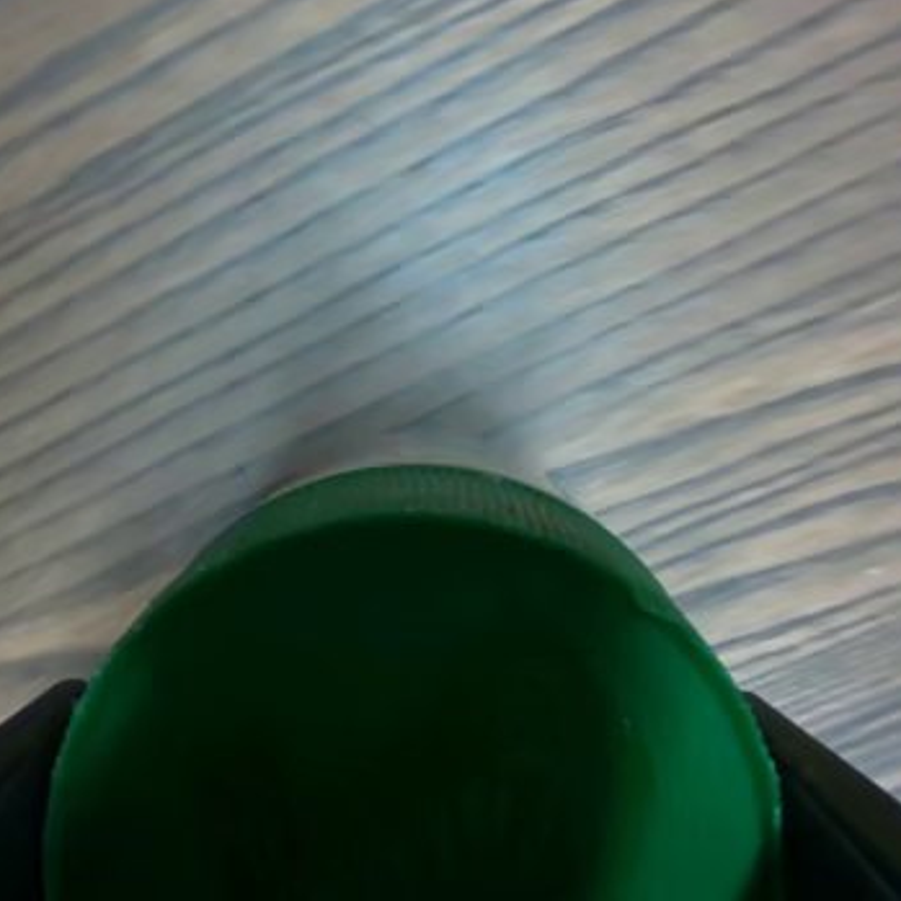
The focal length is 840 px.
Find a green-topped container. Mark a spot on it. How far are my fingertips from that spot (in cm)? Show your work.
Where the fingertips would meet: pixel (395, 735), depth ≈ 9.5 cm
Green-topped container: pixel (414, 708), depth ≈ 7.1 cm
Forward = object depth - fingertip depth = 7.1 - 9.5 = -2.4 cm
Right of the fingertips ≈ 0.2 cm
Down from the fingertips ≈ -1.1 cm
Distance = sqrt(forward^2 + right^2 + down^2) = sqrt((-2.4)^2 + 0.2^2 + (-1.1)^2) = 2.6 cm
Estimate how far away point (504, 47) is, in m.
0.160
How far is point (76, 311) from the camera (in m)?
0.160
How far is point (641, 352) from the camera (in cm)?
16.1
